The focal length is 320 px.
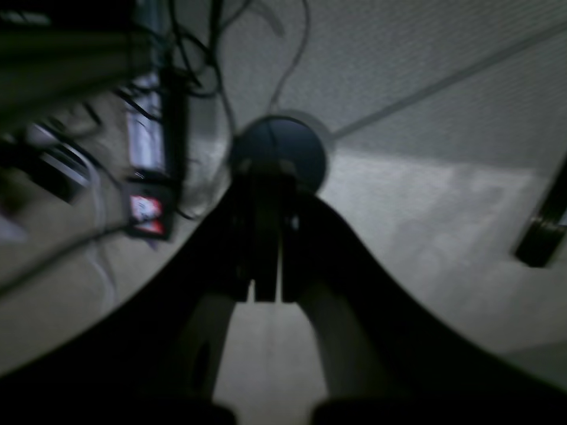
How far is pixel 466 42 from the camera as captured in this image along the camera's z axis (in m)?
0.29

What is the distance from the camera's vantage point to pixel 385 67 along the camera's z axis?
0.29 m

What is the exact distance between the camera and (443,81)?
0.980 ft

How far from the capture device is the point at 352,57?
0.29m

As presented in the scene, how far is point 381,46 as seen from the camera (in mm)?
284

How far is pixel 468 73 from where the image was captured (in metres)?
0.30

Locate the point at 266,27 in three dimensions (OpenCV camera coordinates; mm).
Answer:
(-15, -158, 276)

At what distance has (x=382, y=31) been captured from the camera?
279 millimetres

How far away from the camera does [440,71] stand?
0.29 m

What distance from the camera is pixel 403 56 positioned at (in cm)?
28.9
